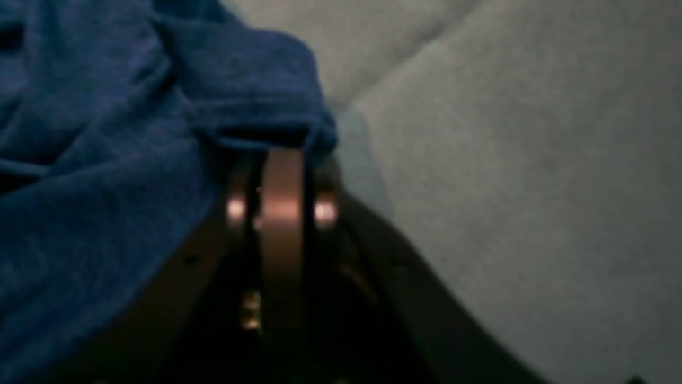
[request] Report the depth value at the spot at [560, 68].
A. 59 cm
B. 13 cm
C. 27 cm
D. 126 cm
[reply] B
[request] Can you estimate how far the spot at [560, 68] is from the spot at [649, 317]?
A. 9 cm
B. 6 cm
[reply] B
[request] What's the distance from my viewpoint to the spot at [408, 227]?
A. 13 cm
B. 52 cm
C. 6 cm
D. 26 cm
[reply] A
[request] Please compute the straight-line distance between the spot at [408, 227] and the spot at [137, 52].
A. 9 cm
B. 15 cm
C. 25 cm
[reply] A
[request] What is the direct line distance between the spot at [218, 84] and the spot at [30, 51]?
A. 3 cm
B. 6 cm
C. 4 cm
[reply] B
[request] Say the depth of the spot at [649, 317].
A. 21 cm
B. 12 cm
C. 6 cm
[reply] B
[request] Range to the spot at [218, 84]?
A. 12 cm
B. 5 cm
[reply] A
